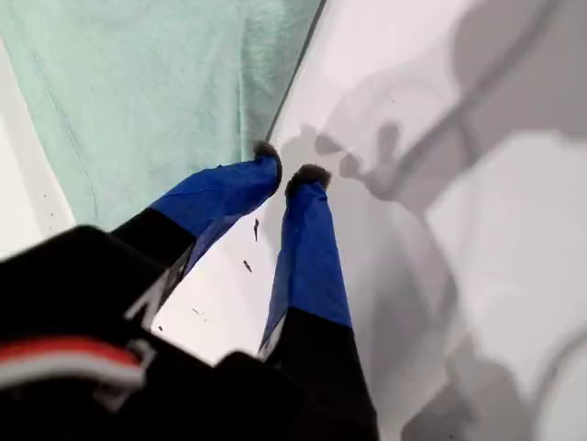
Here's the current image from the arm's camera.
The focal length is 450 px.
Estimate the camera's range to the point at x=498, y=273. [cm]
13.8 cm
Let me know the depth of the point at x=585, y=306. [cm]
12.6 cm
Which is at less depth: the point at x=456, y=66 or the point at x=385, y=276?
the point at x=456, y=66
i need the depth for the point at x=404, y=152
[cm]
14.4 cm
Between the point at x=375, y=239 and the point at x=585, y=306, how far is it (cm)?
6.5 cm
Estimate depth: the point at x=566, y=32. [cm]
10.8 cm
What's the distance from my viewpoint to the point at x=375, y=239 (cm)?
16.2 cm
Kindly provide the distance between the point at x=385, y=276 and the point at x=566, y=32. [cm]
9.2 cm
